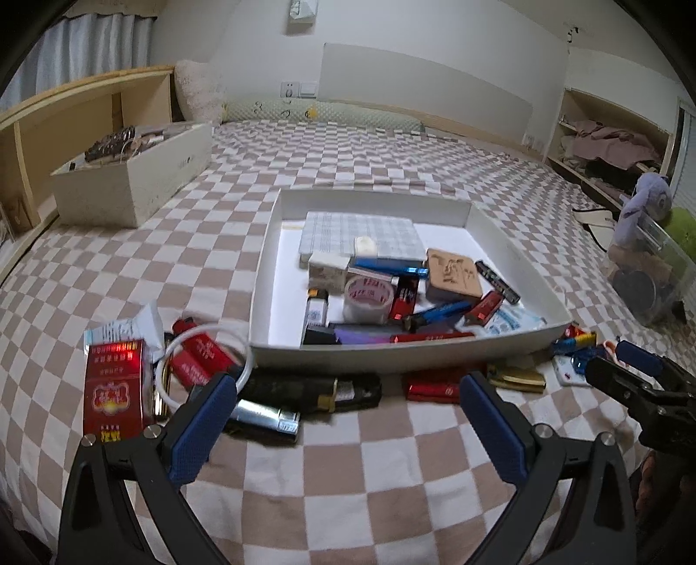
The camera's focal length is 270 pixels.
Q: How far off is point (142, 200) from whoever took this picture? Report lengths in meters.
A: 0.316 meters
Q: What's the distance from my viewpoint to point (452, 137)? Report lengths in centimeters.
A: 106.6 centimeters
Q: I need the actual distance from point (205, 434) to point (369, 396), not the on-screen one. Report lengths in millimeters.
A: 131 millimeters
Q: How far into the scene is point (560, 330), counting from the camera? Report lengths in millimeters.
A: 211 millimeters
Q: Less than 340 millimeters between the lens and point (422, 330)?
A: yes
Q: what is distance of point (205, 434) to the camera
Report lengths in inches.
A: 3.0 inches
